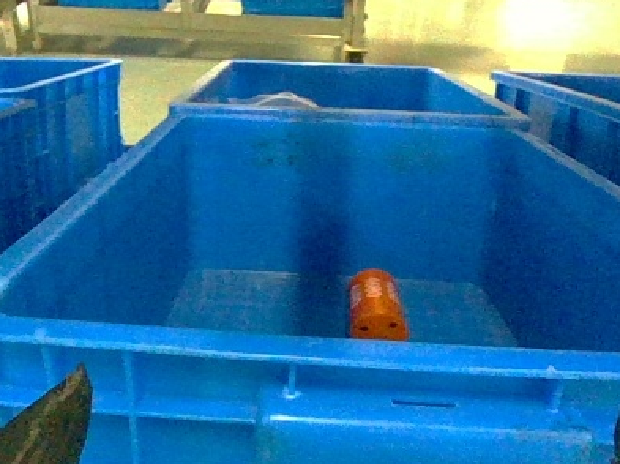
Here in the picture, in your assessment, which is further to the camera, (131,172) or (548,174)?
(548,174)

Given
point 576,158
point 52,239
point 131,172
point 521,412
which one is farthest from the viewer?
point 576,158

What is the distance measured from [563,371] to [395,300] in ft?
0.959

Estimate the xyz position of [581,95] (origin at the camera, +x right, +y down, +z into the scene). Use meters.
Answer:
(0.306, -0.154, 0.743)

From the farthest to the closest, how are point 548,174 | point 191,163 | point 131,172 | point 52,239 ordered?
point 191,163
point 548,174
point 131,172
point 52,239

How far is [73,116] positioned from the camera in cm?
80.8

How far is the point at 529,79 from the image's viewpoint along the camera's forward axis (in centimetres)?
90.8

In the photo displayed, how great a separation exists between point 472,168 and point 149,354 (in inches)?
18.19

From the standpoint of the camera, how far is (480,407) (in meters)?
0.201

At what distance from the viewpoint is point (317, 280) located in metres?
0.615

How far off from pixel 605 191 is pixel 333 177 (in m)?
0.258

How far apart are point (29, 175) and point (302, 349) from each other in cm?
50.5

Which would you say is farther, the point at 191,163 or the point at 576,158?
the point at 576,158

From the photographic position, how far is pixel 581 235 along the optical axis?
0.423 meters

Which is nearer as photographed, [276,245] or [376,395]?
[376,395]

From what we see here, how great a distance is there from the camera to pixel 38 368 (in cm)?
20.3

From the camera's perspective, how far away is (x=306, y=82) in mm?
1024

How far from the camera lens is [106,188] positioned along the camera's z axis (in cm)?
34.7

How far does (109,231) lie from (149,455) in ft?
0.556

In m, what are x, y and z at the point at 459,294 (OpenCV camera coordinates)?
(0.142, 0.060, 0.613)

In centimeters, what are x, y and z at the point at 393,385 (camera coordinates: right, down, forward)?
(2.6, 4.9, 20.0)

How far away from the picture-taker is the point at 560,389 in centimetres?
19.8

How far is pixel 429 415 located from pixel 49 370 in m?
0.121
